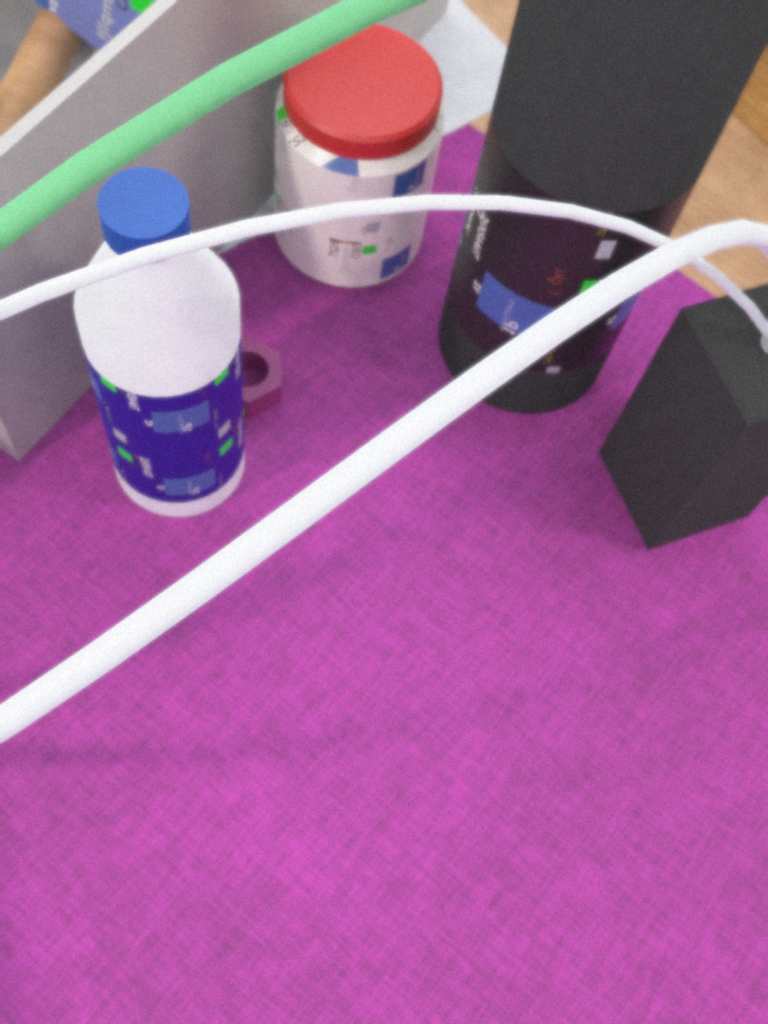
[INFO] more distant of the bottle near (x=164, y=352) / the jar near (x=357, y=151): jar
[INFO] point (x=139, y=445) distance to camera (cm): 46.8
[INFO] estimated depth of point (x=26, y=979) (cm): 44.0
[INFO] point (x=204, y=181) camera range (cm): 53.4
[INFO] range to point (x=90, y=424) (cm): 54.4
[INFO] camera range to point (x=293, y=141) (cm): 51.2
